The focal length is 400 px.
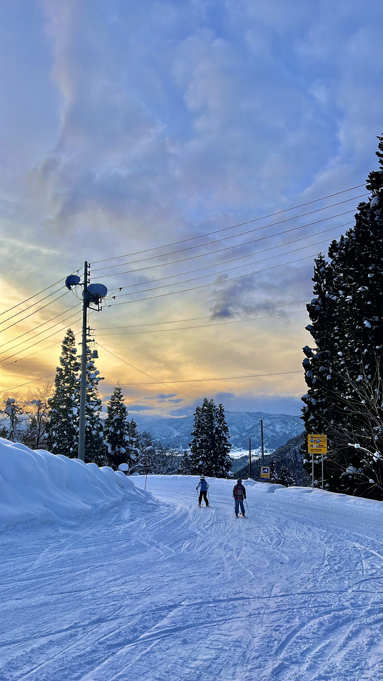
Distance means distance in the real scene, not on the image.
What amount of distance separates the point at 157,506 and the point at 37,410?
123ft

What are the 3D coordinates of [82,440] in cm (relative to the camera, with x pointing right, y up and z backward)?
(-487, -445, -1767)

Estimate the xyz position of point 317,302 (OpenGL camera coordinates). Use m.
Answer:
(10.65, 3.22, -33.53)

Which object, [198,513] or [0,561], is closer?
[0,561]

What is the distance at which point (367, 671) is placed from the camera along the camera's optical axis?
3.68 metres

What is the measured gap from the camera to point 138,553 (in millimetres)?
8422

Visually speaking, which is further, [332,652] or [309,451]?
[309,451]

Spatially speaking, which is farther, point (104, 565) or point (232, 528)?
point (232, 528)

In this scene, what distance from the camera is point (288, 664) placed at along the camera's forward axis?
3785 millimetres

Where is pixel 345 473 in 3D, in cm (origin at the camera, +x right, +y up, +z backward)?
(902, -780, -2322)

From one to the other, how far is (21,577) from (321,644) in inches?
189

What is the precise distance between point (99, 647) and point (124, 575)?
111 inches

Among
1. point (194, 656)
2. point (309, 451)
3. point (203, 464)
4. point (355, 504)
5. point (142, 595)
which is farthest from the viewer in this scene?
point (203, 464)

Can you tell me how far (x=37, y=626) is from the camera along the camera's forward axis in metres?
4.55

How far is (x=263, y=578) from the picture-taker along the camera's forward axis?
21.7 ft

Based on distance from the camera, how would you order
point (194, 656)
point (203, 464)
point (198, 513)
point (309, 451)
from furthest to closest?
point (203, 464)
point (309, 451)
point (198, 513)
point (194, 656)

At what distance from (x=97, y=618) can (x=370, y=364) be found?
2034cm

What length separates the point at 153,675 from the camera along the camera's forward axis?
3510mm

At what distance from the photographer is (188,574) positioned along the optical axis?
22.5ft

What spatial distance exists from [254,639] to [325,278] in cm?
3260

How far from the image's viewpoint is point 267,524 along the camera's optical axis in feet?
40.8

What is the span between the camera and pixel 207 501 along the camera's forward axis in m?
17.4

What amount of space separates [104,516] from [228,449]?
143 ft
